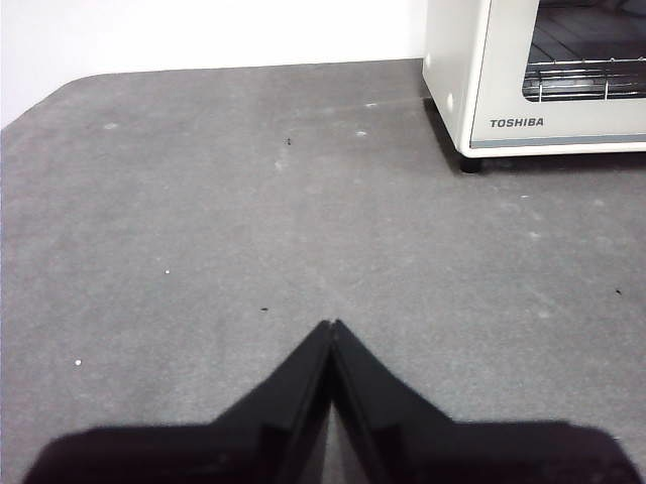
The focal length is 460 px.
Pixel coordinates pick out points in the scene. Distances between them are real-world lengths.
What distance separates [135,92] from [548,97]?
0.506 m

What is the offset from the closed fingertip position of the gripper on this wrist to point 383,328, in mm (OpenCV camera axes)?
(31, 23, 134)

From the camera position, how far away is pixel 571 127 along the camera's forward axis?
360 millimetres

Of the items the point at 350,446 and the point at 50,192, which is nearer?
the point at 350,446

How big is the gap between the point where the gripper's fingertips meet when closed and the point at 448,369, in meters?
0.132

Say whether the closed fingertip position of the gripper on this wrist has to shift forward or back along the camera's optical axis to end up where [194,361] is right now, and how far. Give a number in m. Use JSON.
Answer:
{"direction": "forward", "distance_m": 0.119}

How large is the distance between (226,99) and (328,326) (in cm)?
51.4

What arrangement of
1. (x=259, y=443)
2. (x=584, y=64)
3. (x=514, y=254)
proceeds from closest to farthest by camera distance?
(x=259, y=443), (x=514, y=254), (x=584, y=64)

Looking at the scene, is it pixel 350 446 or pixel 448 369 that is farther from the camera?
pixel 448 369

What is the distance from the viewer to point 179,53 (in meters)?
0.665

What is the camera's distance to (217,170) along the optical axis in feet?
1.405

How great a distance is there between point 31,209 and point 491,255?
1.209 ft

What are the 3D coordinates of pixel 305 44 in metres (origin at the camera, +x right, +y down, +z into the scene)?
(-0.036, -0.286, 0.662)

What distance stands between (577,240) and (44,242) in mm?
389

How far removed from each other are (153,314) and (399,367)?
0.151 m

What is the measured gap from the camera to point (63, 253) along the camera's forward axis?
1.095 feet

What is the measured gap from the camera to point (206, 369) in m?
0.247

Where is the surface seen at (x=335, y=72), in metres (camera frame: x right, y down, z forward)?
(0.007, -0.241, 0.646)

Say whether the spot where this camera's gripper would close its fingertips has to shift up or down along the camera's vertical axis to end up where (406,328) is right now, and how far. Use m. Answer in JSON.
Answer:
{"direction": "down", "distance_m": 0.023}

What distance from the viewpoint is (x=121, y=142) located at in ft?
1.587

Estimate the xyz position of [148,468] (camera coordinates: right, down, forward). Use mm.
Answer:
(-20, 25, 52)

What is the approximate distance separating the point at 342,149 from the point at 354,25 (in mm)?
290

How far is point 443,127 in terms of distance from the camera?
0.486 m

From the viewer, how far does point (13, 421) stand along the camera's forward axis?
22.6 centimetres

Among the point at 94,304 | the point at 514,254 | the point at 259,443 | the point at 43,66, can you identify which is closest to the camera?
the point at 259,443

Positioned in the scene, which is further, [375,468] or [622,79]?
[622,79]

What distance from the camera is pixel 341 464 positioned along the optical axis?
202 mm
